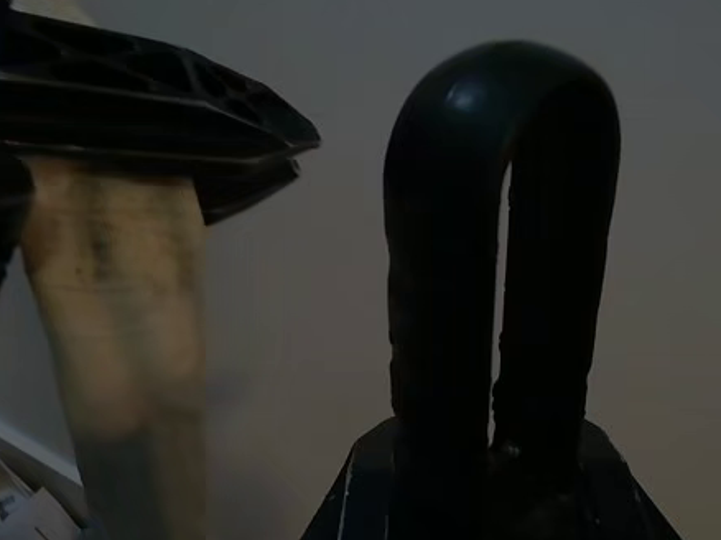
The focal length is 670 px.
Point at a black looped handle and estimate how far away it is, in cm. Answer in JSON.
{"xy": [550, 137], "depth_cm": 6.5}
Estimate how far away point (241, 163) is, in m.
0.137
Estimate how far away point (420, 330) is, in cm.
6.4
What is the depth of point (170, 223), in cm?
12.3
